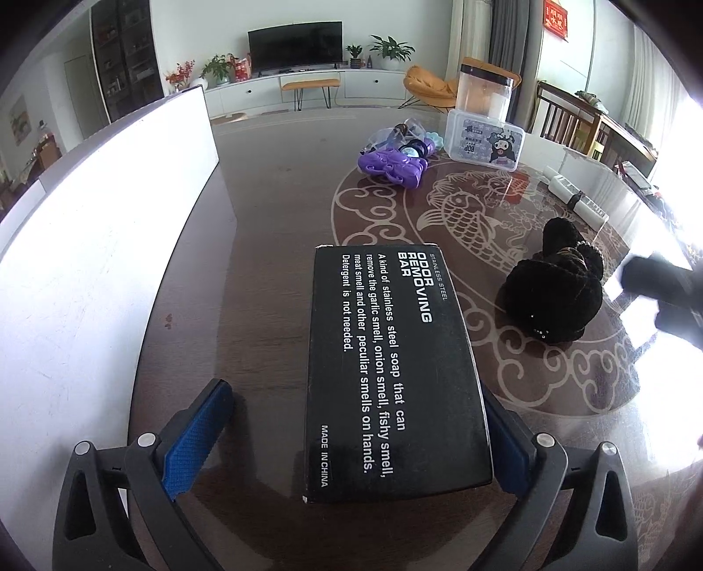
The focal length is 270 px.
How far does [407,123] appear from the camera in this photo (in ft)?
0.87

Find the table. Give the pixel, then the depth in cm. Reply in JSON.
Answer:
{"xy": [263, 245], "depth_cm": 17.5}

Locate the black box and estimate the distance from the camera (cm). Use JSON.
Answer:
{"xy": [393, 369], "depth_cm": 8.9}

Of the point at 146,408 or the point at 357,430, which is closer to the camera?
the point at 357,430

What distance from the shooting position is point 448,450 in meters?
0.07

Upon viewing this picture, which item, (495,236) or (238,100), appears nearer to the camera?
(495,236)

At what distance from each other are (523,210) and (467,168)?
0.08 m

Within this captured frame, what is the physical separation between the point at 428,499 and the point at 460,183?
255 mm

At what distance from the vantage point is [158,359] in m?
0.12

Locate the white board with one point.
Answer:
(101, 245)

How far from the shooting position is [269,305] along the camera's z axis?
14.6 centimetres

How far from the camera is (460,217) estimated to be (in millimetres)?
194

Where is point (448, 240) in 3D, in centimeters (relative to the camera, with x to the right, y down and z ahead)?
(7.3, -4.6, 17.7)

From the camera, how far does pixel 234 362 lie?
0.415ft

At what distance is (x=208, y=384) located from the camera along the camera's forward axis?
10.1cm

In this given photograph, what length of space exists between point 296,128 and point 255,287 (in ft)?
0.99

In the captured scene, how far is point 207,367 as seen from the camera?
4.88 inches

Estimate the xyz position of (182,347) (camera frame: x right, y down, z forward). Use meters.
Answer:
(-0.090, 0.023, 0.130)

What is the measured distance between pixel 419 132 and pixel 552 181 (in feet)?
0.57

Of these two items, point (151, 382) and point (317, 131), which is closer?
point (151, 382)
